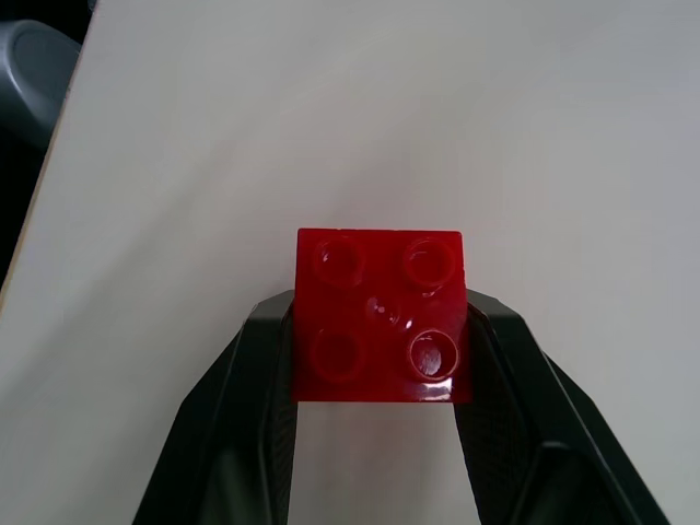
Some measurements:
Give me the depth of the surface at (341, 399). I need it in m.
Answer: 0.075 m.
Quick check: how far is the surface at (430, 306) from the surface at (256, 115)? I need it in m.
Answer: 0.100 m.
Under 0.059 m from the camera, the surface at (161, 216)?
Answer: No.
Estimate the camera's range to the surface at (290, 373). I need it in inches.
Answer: 2.9 in.
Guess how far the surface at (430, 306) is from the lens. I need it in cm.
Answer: 7.8 cm.
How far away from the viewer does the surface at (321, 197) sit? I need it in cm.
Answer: 13.3 cm.
